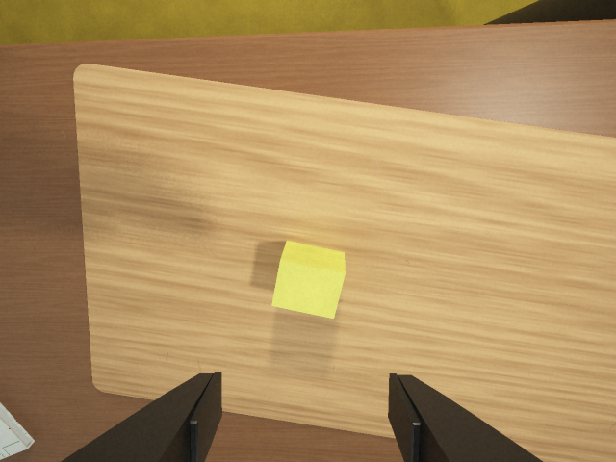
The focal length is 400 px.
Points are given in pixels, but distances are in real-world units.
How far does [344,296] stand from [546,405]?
19.5cm

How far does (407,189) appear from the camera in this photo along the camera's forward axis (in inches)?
11.10

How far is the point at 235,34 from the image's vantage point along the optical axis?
95.7 centimetres

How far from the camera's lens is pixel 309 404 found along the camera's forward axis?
0.351 meters

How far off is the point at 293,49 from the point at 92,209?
188mm

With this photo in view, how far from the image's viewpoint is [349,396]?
1.131ft

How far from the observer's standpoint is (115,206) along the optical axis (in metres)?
0.302

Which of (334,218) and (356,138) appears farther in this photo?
(334,218)

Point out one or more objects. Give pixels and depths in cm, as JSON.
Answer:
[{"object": "block", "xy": [309, 279], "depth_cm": 27.0}]

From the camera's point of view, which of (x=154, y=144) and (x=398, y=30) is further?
(x=154, y=144)

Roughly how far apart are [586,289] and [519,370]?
82 millimetres

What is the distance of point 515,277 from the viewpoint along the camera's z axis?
0.979 feet

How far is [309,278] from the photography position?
0.885 ft

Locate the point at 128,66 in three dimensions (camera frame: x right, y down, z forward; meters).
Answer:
(-0.120, -0.110, 0.270)

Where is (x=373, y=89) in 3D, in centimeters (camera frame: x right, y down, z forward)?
(4.3, -9.3, 26.4)

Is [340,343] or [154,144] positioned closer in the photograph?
[154,144]

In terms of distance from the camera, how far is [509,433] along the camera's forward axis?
1.136 ft

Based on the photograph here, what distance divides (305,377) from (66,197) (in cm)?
23.7
